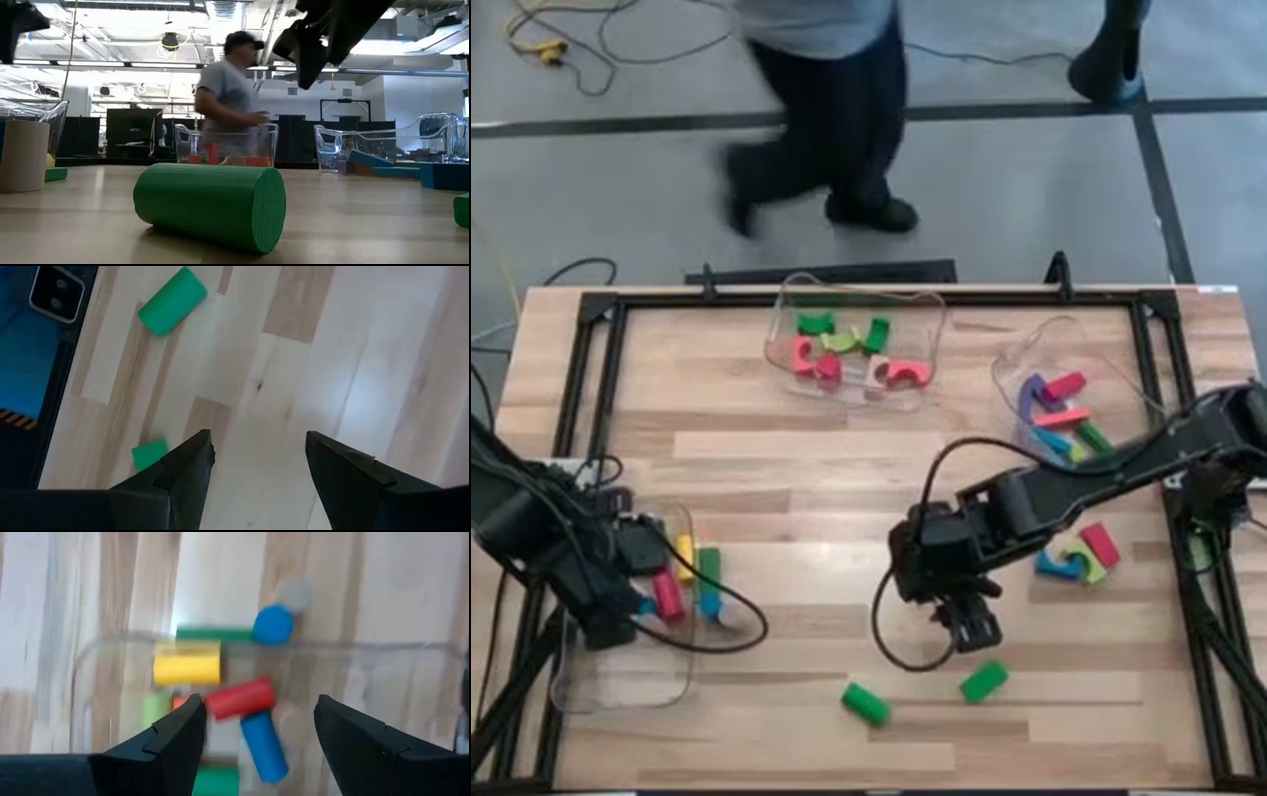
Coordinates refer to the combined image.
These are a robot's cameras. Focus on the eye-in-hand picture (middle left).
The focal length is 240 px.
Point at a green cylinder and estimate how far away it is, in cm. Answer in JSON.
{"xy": [172, 300], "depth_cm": 20.7}
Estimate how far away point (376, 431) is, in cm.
20.2
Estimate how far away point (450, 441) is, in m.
0.192
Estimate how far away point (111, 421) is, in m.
0.242
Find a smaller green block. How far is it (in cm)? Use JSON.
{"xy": [148, 454], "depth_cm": 21.9}
